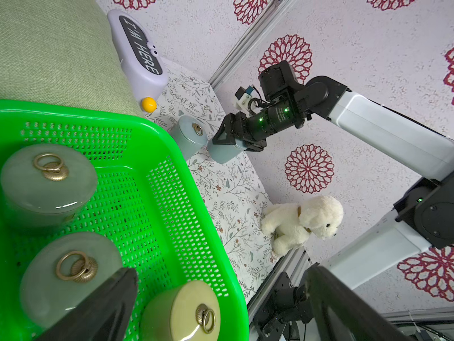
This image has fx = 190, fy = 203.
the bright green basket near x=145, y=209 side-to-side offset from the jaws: left: 6.0 inches
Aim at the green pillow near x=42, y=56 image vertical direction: up
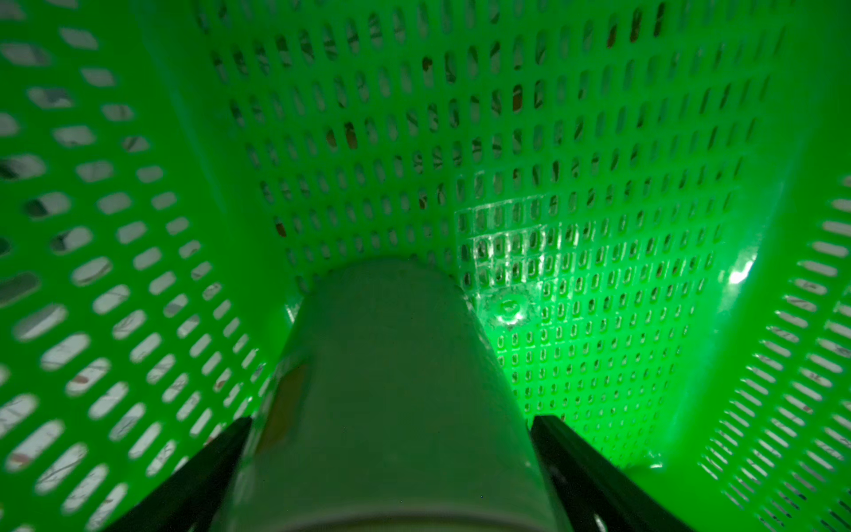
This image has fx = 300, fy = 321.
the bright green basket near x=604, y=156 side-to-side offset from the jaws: right: 2.7 inches
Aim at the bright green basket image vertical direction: up
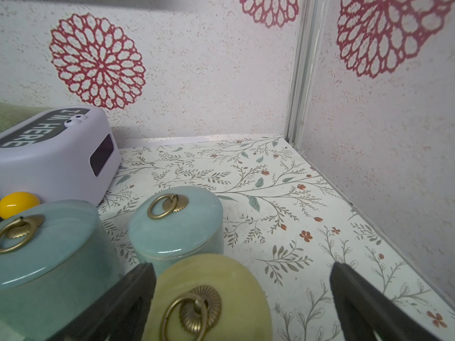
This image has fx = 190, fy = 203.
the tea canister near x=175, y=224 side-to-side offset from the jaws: left: 2.1 inches
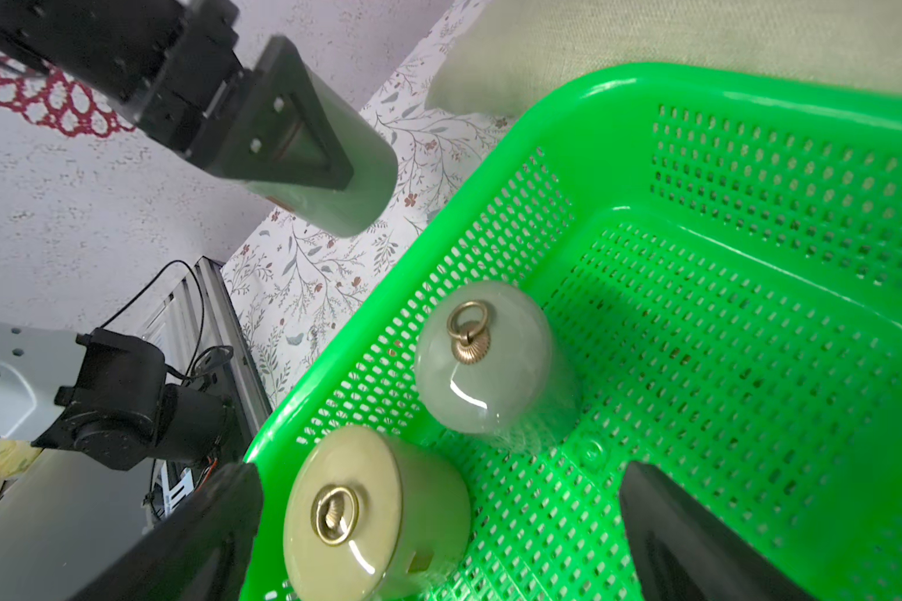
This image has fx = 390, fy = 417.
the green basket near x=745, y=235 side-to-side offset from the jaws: right: 7.4 inches
